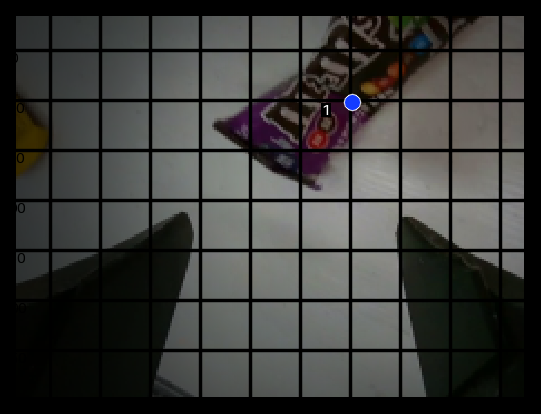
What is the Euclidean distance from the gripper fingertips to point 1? ~7.0 cm.
